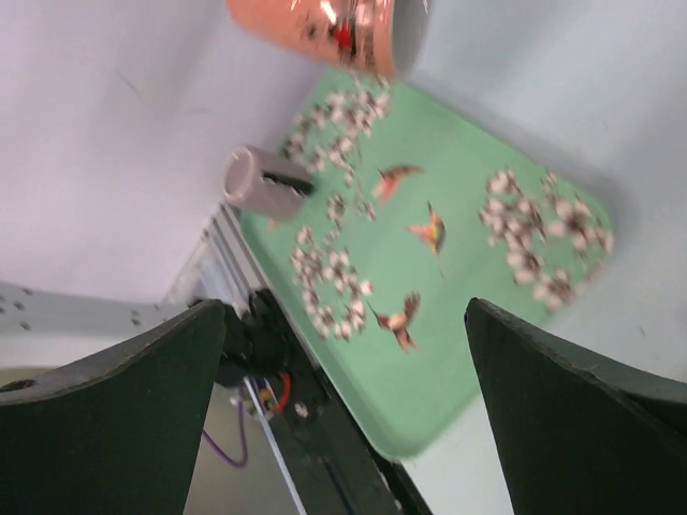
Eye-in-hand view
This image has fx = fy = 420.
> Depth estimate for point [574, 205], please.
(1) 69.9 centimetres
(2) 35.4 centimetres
(2) 35.4 centimetres
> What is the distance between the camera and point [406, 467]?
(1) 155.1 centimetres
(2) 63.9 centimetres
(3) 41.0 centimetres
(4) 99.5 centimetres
(3) 41.0 centimetres
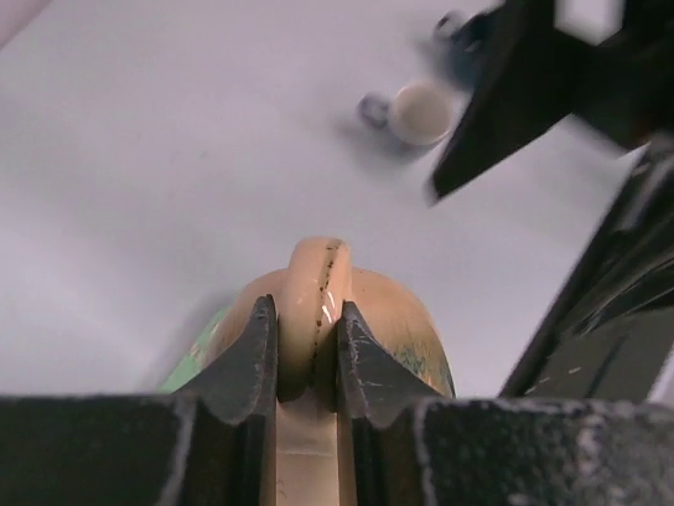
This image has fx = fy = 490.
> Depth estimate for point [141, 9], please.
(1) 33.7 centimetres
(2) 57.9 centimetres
(2) 57.9 centimetres
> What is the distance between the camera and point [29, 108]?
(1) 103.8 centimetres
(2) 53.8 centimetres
(2) 53.8 centimetres
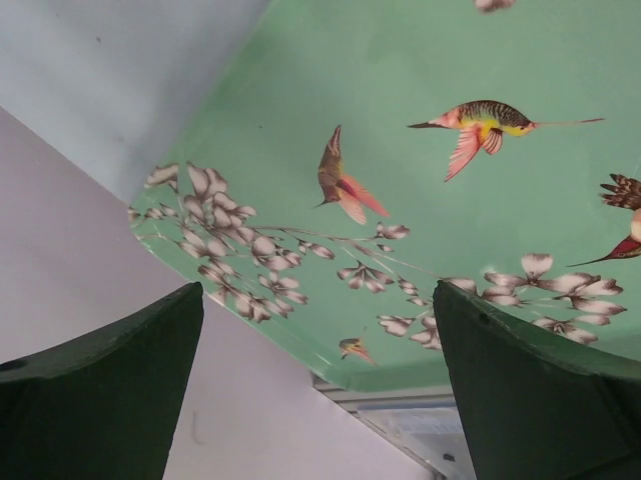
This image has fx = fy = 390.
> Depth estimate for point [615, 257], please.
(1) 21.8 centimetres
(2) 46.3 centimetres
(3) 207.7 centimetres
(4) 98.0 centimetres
(1) 21.8 centimetres
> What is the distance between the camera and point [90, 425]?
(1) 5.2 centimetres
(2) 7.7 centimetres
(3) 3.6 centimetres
(2) 7.7 centimetres
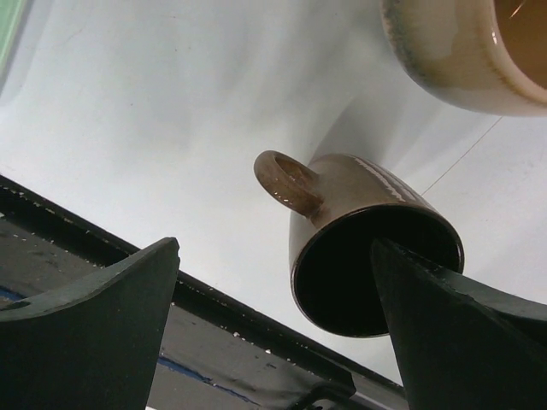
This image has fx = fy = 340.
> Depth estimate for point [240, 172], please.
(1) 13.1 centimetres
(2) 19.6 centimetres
(2) 19.6 centimetres
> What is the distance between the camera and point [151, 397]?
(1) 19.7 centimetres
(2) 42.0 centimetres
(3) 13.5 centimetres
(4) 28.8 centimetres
(4) 28.8 centimetres
